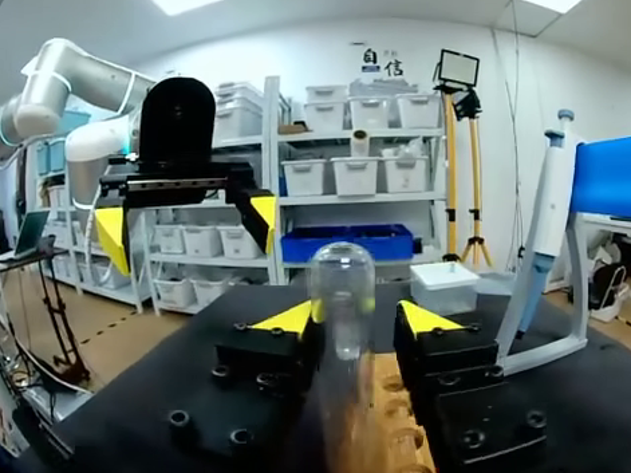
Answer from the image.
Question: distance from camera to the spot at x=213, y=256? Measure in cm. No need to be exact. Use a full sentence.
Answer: The distance between the lens and the spot at x=213, y=256 is 203 cm.

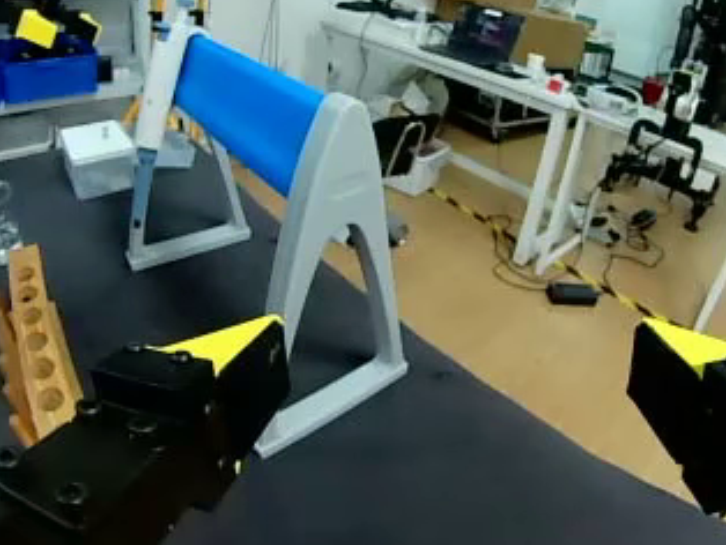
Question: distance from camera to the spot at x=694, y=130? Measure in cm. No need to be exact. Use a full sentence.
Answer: The distance between the lens and the spot at x=694, y=130 is 143 cm.

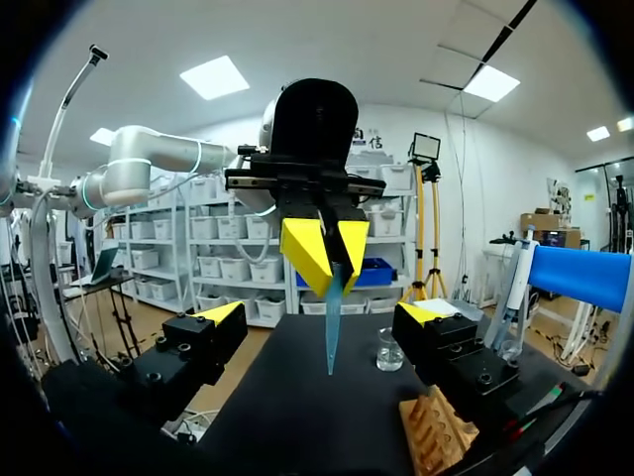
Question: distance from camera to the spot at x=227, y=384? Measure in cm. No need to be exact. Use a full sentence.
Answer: The distance between the lens and the spot at x=227, y=384 is 106 cm.

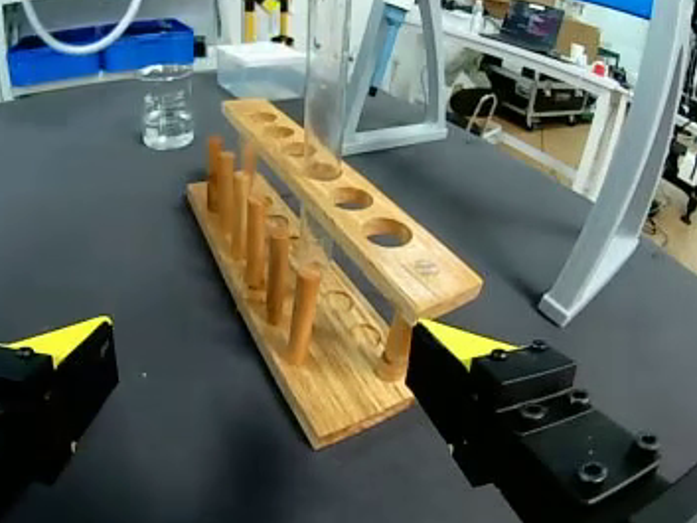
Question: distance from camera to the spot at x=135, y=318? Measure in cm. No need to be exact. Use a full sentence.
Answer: The distance between the lens and the spot at x=135, y=318 is 23 cm.

